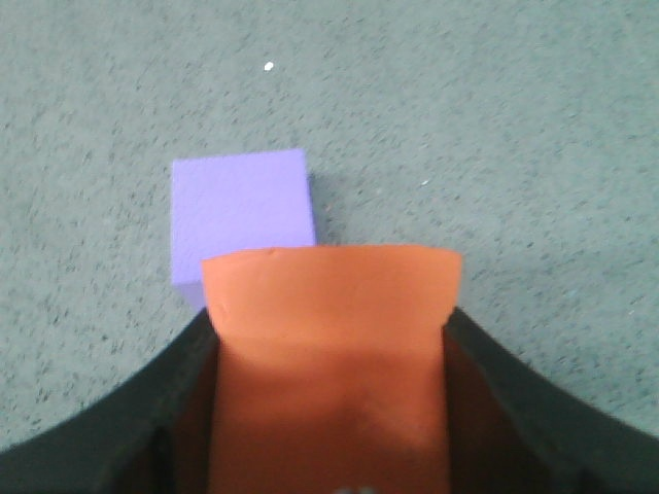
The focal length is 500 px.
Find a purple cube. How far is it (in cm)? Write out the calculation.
Position in the image: (243, 201)
Endpoints: (170, 236), (312, 223)
Size in the image = √((312 - 170)² + (236 - 223)²) = 143 px
Actual size ≈ 6.0 cm
Depth = focal length × actual size / size in the image = 500 × 6.0 / 143 = 21.0 cm
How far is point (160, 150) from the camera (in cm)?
30.4
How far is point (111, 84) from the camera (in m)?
0.327
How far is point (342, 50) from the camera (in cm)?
33.8
